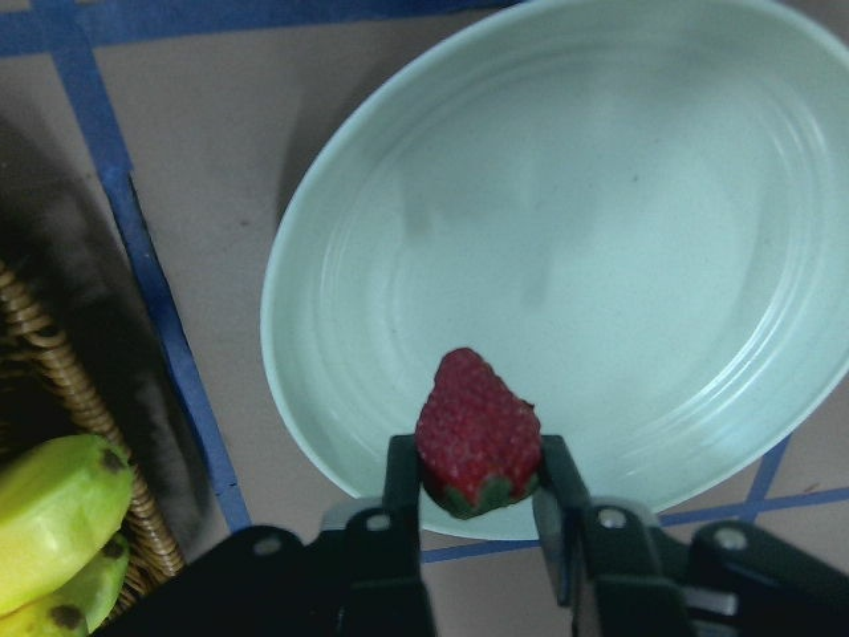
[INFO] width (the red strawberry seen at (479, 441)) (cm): 2.8
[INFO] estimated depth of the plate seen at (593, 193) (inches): 7.2
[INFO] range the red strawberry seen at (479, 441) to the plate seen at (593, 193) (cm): 8.9
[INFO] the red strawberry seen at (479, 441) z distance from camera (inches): 5.2
